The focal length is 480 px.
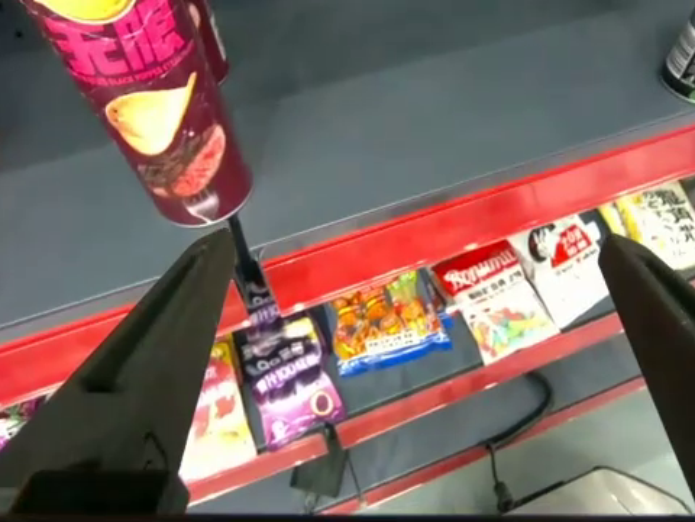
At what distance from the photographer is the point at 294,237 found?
298 mm

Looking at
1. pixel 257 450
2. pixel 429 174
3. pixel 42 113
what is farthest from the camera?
pixel 257 450

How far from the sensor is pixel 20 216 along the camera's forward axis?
1.089 feet

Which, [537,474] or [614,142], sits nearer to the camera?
[614,142]

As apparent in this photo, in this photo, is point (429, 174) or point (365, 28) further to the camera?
point (365, 28)

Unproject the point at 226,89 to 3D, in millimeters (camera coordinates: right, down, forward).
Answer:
(-94, -135, 387)

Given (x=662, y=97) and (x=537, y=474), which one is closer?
(x=662, y=97)

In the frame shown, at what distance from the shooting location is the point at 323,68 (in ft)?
1.286

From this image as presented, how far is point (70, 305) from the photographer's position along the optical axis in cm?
28.6

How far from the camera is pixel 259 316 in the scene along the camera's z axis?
1.029 feet

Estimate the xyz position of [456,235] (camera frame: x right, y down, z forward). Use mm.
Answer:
(73, -16, 312)

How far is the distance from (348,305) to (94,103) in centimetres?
48.9

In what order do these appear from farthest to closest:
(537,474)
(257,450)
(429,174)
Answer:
(537,474) > (257,450) > (429,174)

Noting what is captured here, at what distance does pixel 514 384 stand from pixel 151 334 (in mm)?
1049

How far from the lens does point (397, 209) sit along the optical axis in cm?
30.2

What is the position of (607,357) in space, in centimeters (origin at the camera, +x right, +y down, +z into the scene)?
(59.6, 22.1, 104.1)

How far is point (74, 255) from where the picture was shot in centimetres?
30.8

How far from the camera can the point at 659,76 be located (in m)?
0.353

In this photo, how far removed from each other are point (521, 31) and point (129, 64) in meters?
0.324

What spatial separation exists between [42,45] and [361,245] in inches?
14.07

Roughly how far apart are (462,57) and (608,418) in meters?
1.009

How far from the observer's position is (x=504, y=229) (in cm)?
32.1

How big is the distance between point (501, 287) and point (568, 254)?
12.2 centimetres
